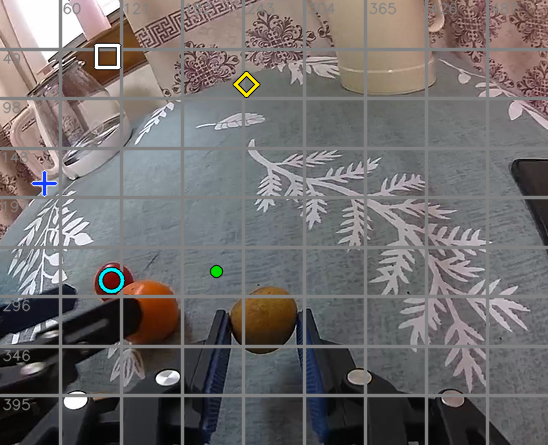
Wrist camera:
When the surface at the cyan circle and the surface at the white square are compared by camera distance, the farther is the surface at the white square.
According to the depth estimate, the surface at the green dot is 7.6 inches from the camera.
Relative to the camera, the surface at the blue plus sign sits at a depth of 26.3 inches.
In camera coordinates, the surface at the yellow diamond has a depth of 18.4 inches.
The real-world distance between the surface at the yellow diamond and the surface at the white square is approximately 14.6 inches.
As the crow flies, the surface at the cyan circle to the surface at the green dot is 3.0 inches.
